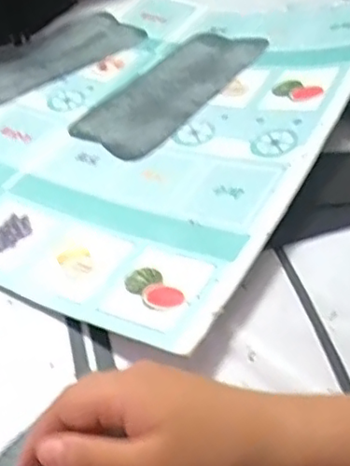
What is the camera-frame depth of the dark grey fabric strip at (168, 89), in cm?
64.7
